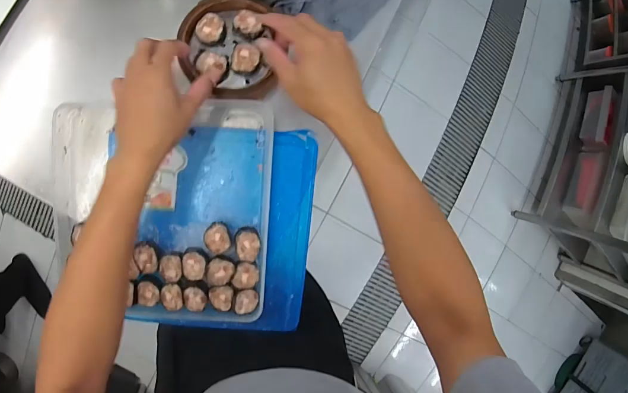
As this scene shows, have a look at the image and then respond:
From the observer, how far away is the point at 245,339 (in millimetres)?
573

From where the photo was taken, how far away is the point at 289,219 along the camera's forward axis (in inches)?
20.39

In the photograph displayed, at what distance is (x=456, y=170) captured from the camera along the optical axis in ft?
4.886

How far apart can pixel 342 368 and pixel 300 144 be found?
0.347 m

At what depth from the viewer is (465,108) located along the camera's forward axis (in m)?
1.492

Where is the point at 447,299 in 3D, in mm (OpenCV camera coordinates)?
(131, 93, 323)

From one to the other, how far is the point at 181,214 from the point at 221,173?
0.262 ft

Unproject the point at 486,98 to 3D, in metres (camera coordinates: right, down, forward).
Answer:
(0.824, -0.460, 1.535)

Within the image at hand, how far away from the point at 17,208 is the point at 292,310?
4.154ft

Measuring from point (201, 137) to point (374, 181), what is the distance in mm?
248

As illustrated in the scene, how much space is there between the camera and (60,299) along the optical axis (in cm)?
26.1

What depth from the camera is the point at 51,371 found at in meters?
0.228

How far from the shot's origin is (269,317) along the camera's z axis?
531mm

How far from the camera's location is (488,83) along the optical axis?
1516 millimetres

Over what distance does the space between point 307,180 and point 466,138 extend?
122.8 centimetres

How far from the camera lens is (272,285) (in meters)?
0.527

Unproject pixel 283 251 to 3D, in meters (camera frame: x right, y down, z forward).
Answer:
(-0.043, 0.079, 0.522)

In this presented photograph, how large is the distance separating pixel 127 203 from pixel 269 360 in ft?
1.175
